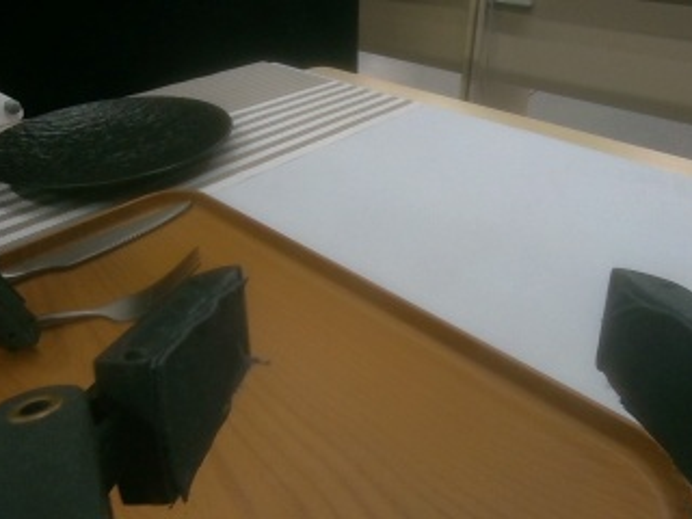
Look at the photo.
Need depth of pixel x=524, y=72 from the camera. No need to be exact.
Roughly 49 inches
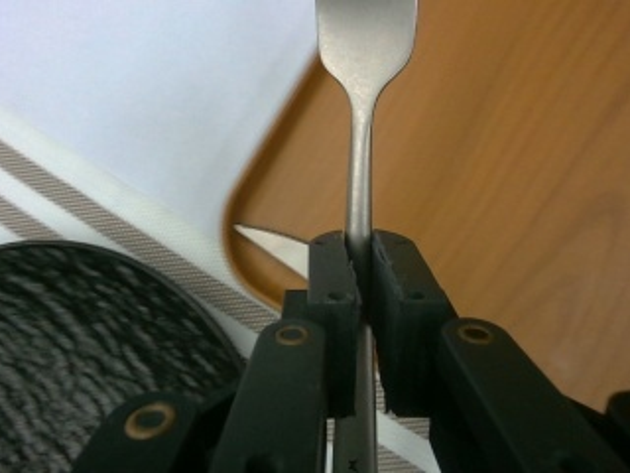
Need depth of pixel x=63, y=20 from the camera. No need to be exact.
Roughly 9 inches
